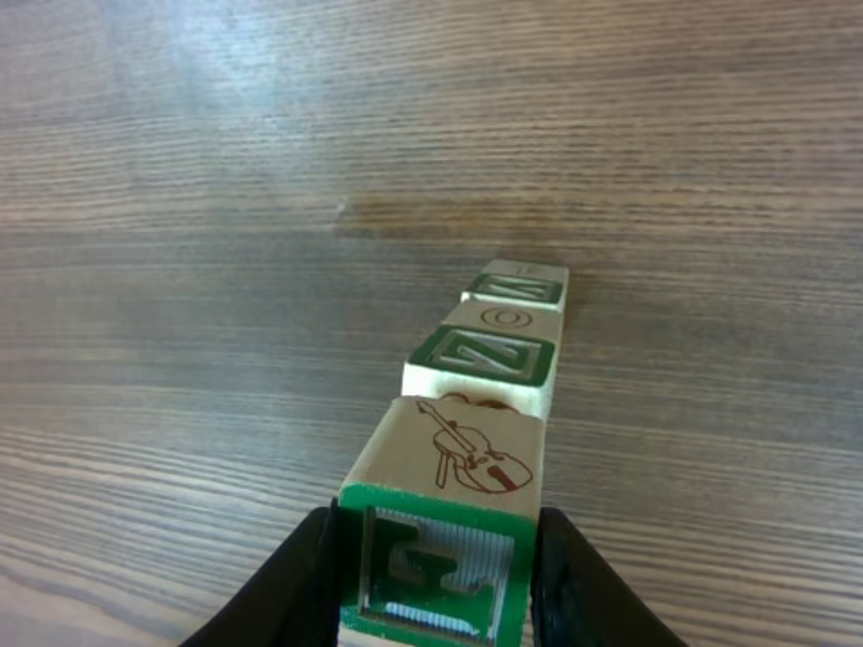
Does the pale wooden cube near (513,281) miss out on being the less distant of it and the green-faced cube near (441,484) from the lens?
yes
Treated as a south-up map, would the pale wooden cube near (513,281) lie to the north of the brown violin drawing near (489,469)?
no
If a grayscale depth render shows close things white and distant things black, which would be whiter, the pale wooden cube near (513,281) or the green-faced cube near (441,484)?
the green-faced cube
